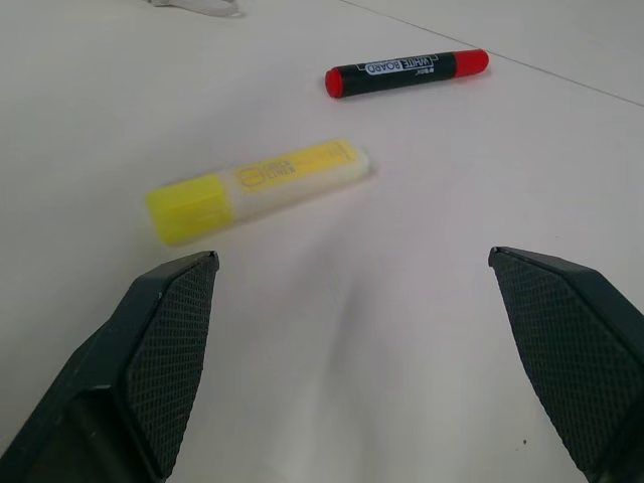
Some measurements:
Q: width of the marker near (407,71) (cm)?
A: 1.8
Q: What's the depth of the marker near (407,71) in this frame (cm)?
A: 25.8
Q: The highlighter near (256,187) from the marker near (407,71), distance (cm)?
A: 14.3
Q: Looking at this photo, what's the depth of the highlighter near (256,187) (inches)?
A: 7.2
